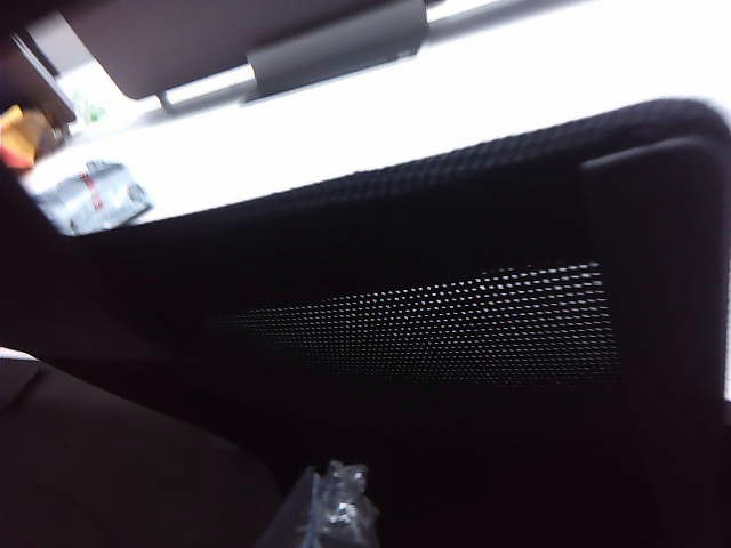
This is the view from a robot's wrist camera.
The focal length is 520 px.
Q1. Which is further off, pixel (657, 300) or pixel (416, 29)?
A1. Pixel (416, 29)

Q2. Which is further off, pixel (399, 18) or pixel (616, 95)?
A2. Pixel (399, 18)

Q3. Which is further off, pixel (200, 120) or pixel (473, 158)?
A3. Pixel (200, 120)

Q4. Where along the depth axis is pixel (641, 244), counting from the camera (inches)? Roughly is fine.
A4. 5 in

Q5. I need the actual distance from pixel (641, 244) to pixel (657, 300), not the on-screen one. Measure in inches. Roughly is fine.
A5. 1 in

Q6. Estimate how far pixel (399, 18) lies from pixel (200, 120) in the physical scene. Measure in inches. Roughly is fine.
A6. 17 in

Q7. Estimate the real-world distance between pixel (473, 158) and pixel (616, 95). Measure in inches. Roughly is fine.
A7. 19 in

